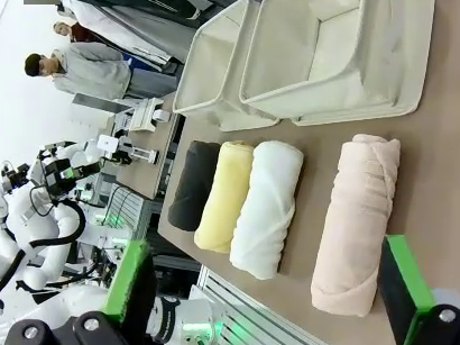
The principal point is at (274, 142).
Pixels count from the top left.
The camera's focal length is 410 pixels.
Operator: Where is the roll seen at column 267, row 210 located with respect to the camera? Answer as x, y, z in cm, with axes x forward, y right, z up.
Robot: 61.5, -1.0, -10.3
